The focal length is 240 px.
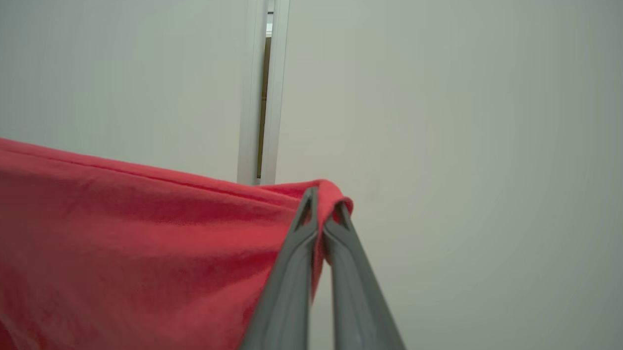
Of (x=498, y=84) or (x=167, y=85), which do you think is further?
(x=167, y=85)

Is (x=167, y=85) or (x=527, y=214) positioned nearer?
(x=527, y=214)

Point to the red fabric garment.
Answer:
(143,235)

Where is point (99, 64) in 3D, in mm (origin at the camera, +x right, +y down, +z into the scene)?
(-495, -260, 550)

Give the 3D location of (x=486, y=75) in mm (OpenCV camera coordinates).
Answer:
(337, -192, 458)

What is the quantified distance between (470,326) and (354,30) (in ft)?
2.096

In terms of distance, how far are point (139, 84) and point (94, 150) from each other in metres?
0.191

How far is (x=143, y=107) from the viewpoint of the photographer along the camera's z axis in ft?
1.781

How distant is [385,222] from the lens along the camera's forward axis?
48.6cm

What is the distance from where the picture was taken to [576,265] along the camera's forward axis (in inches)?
17.55

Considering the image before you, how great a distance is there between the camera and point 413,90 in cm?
47.5

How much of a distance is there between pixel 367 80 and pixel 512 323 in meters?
0.564

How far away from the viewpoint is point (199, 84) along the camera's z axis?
0.527m

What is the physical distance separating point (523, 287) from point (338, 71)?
0.562m

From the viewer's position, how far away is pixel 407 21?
18.65 inches

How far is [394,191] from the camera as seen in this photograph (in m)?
0.482

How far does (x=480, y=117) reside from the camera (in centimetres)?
46.1

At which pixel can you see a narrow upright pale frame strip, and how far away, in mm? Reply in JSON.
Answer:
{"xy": [252, 86], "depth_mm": 516}
